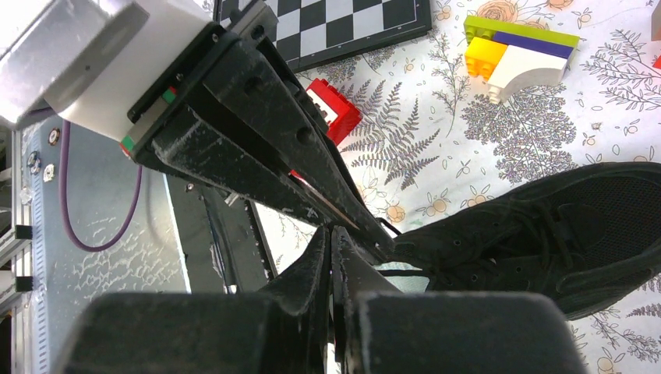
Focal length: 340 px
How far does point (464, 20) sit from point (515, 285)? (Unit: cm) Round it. 24 cm
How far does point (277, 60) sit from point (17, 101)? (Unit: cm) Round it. 10 cm
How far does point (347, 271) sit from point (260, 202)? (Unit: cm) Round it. 7 cm
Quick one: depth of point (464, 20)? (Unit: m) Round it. 0.32 m
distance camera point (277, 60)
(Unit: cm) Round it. 16 cm
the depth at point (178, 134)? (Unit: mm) 121 mm
